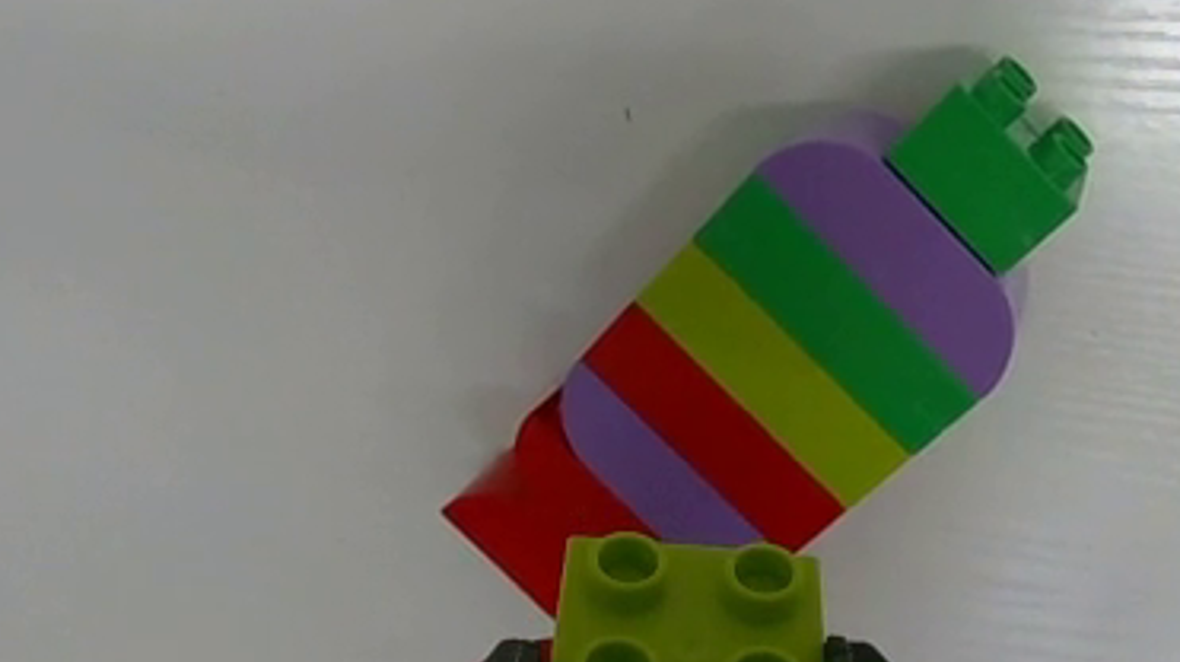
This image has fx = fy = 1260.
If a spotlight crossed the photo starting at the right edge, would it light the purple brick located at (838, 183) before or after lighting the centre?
Before

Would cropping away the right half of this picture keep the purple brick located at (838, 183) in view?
No

